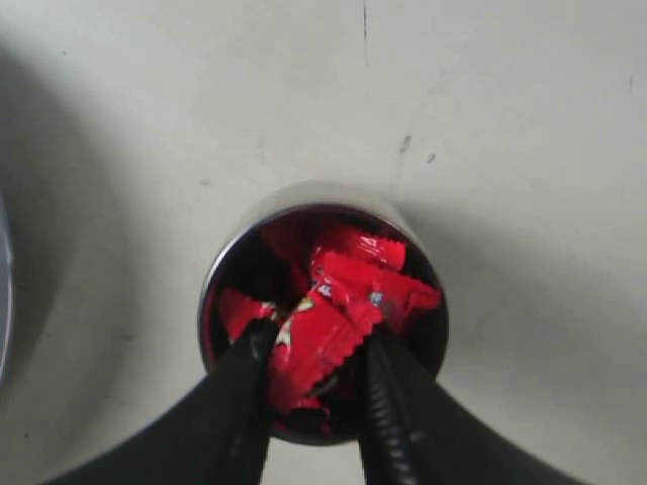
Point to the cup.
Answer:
(313, 192)

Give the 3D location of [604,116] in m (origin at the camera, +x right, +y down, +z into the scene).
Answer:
(0.109, -0.041, 0.195)

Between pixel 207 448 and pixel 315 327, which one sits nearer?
pixel 207 448

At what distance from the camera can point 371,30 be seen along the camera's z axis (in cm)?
19.3

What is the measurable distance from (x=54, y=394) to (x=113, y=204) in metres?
0.086

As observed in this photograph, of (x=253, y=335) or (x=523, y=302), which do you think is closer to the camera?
(x=253, y=335)

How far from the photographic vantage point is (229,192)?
0.201 m

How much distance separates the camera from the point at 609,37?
191 mm

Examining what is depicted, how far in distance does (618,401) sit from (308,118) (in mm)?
173

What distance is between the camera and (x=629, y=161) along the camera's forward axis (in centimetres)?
19.7

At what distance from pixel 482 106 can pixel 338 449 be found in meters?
0.153

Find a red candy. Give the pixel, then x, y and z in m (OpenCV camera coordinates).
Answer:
(326, 351), at (0.001, 0.027, 0.103)

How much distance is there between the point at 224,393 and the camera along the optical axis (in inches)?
3.22

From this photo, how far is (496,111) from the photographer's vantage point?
0.196 metres

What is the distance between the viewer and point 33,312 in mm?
208

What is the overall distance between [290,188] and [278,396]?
0.096 metres

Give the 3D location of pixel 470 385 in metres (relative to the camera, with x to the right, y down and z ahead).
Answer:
(0.062, 0.068, 0.209)

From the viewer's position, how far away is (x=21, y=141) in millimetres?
200

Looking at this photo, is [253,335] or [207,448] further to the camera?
[253,335]
